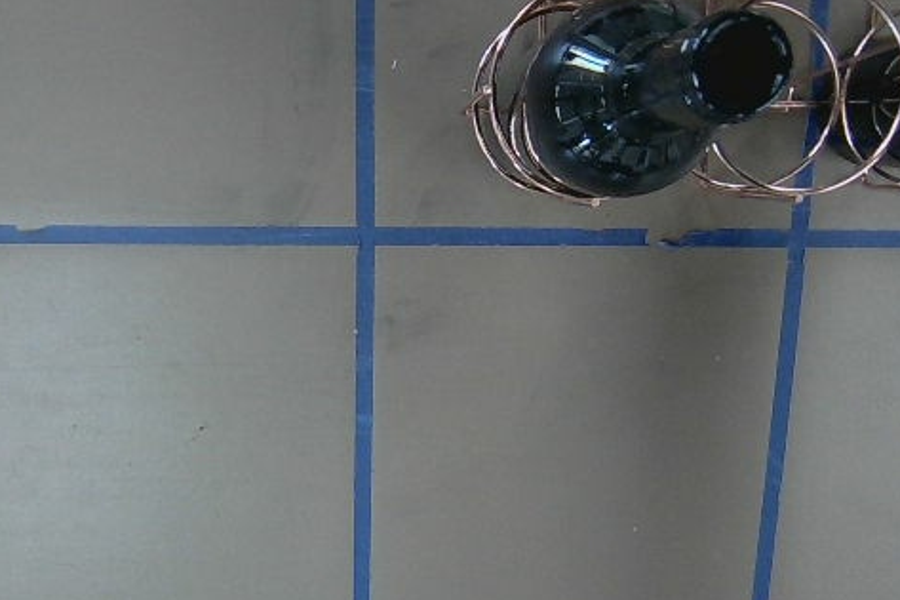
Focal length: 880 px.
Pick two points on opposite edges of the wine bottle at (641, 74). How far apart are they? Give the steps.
Physical size ≈ 6.5 cm
Opposite edges: (585, 8), (705, 149)
Size in the image = √((705 − 585)² + (149 − 8)²) = 185 px
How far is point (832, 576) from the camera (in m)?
0.522
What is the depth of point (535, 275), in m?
0.486
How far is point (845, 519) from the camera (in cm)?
51.5
